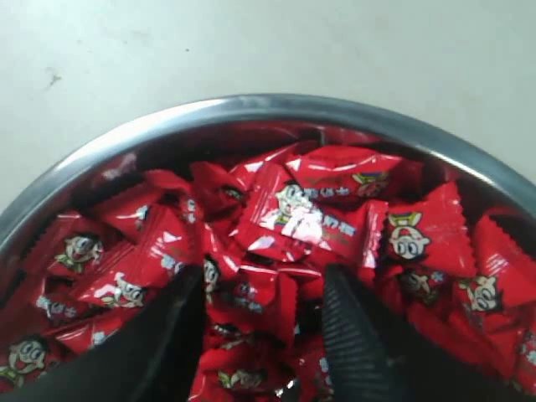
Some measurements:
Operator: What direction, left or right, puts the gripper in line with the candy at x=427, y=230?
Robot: right
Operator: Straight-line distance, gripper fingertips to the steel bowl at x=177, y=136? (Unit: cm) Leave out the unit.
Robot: 5.7
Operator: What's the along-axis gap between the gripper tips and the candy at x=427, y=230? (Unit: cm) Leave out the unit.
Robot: 1.0
